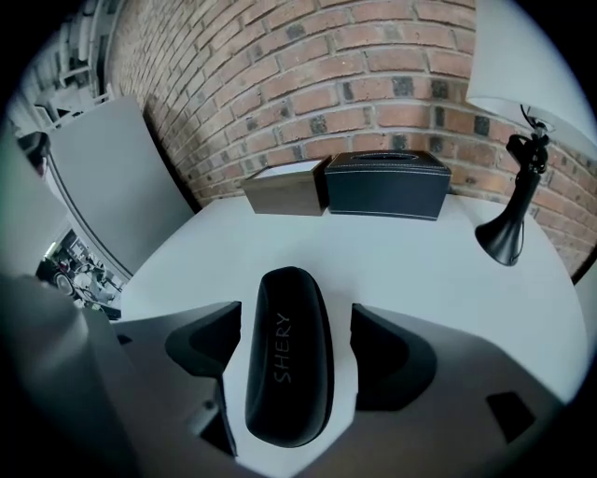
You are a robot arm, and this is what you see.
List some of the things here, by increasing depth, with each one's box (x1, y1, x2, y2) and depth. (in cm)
1. black leather tissue box: [325, 150, 451, 220]; 18.0 cm
2. brown wooden box: [242, 157, 330, 216]; 27.2 cm

